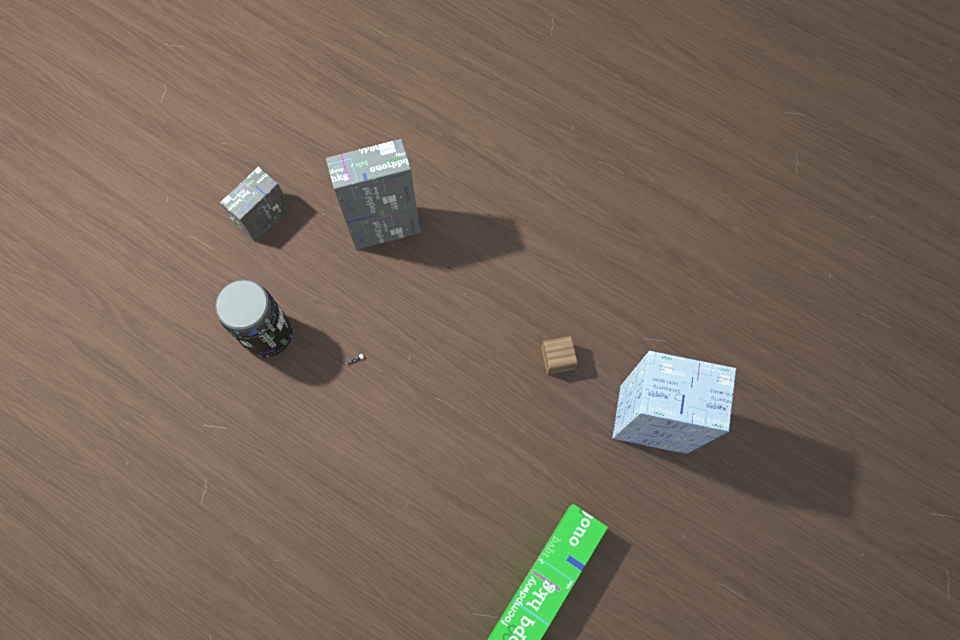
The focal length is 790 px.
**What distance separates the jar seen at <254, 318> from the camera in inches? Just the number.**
34.3

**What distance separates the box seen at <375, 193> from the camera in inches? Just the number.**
35.4

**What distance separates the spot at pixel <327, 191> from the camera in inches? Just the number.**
41.4

